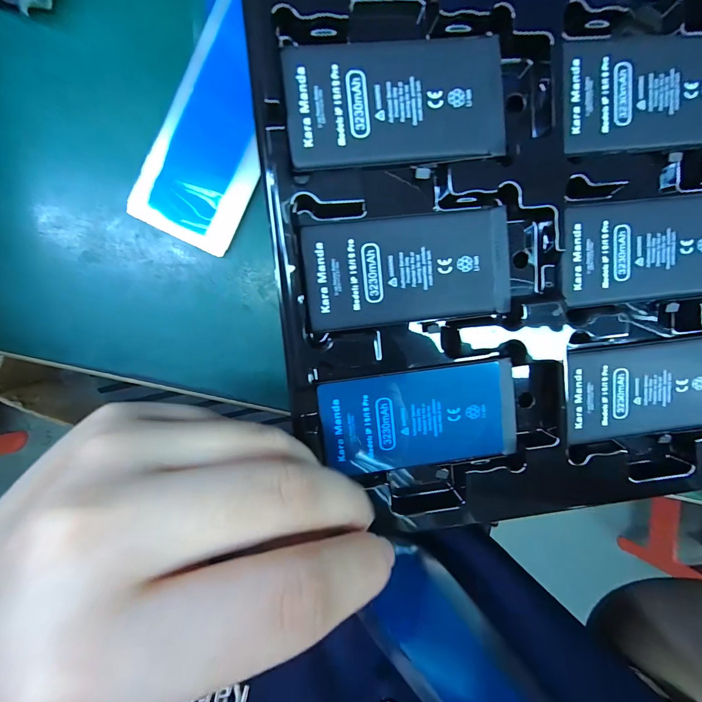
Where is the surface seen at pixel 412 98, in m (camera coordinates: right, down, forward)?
(0.024, -0.098, 0.131)

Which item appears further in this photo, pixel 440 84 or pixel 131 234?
pixel 131 234

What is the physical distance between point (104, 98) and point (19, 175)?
7.7 centimetres

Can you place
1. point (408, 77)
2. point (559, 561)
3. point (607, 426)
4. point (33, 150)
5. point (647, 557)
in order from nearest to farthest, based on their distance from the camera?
1. point (408, 77)
2. point (607, 426)
3. point (33, 150)
4. point (647, 557)
5. point (559, 561)

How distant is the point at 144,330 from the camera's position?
0.800 ft

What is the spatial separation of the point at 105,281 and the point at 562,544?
1544 mm

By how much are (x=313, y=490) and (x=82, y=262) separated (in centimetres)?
24.8

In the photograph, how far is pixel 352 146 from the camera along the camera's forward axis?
0.132m

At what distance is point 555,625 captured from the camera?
185mm

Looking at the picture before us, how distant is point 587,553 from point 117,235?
59.99 inches

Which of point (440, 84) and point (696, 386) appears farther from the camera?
point (696, 386)

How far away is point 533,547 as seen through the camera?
1.302 m

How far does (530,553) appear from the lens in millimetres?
1301

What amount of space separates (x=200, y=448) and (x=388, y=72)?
148 millimetres

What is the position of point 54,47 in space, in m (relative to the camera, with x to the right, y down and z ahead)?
(-0.194, -0.199, 0.222)

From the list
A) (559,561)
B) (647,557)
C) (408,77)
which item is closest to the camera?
(408,77)

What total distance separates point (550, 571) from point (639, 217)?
151.6 centimetres

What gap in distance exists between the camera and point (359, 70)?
12.8 centimetres

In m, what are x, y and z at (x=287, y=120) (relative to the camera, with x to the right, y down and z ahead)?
(-0.024, -0.087, 0.128)

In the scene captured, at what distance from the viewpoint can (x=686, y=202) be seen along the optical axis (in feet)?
0.488

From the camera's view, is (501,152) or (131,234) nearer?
(501,152)

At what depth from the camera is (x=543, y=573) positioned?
125.8 cm

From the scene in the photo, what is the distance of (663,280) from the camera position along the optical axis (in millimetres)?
150
